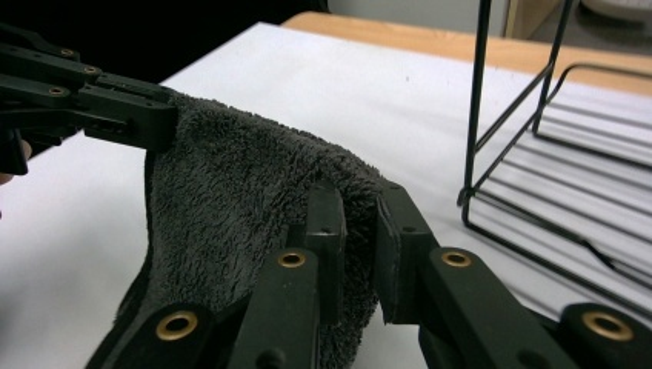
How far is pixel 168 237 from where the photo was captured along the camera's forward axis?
16.5 centimetres

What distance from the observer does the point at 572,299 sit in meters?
0.183

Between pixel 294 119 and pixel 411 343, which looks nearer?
pixel 411 343

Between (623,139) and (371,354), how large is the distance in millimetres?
243

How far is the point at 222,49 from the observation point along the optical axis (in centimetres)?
53.2

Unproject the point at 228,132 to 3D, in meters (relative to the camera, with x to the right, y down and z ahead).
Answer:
(-0.043, -0.024, 0.150)

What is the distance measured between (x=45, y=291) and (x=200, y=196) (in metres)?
0.223

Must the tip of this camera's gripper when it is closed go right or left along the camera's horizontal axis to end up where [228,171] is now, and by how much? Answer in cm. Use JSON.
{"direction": "left", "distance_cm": 5.1}

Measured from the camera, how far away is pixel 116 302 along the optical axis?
249 mm

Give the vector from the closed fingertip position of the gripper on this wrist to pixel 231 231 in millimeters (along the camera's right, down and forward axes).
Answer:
(-49, 11, 30)

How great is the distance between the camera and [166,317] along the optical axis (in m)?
0.058

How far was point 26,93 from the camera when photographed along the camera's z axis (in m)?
0.134

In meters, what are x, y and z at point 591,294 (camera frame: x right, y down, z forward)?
(0.148, 0.060, 0.183)

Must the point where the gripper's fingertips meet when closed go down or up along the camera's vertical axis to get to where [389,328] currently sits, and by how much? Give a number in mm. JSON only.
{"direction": "down", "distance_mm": 75}

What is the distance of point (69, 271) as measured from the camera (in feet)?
0.919

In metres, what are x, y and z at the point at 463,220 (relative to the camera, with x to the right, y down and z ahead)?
(0.094, 0.024, 0.226)

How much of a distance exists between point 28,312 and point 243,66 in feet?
1.192

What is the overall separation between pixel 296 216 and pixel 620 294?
18.8 cm

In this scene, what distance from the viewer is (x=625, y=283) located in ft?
0.600

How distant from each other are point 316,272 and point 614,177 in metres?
0.258

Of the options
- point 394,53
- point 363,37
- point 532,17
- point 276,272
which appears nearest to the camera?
point 276,272

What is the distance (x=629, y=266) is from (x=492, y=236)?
0.071 metres

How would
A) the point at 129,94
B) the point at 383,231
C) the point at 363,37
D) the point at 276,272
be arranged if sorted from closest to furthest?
the point at 276,272
the point at 383,231
the point at 129,94
the point at 363,37

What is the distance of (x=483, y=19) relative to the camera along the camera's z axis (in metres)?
0.133

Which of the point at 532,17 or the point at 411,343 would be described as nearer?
the point at 411,343

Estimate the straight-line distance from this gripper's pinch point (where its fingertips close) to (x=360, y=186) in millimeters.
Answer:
14

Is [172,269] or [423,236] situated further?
[172,269]
